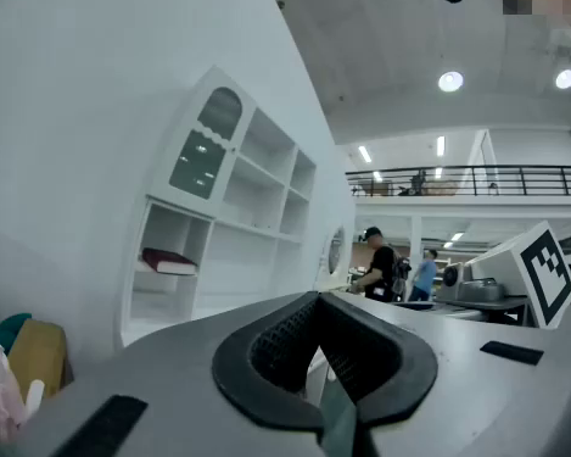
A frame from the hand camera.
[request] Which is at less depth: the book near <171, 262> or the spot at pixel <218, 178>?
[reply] book near <171, 262>
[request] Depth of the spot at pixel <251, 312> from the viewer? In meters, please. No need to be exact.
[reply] 0.09
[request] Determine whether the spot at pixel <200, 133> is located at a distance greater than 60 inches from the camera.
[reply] No
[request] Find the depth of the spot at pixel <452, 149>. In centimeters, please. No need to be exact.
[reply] 370
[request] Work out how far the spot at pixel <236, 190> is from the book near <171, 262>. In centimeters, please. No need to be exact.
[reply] 63
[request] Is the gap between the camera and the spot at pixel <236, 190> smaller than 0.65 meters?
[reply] No
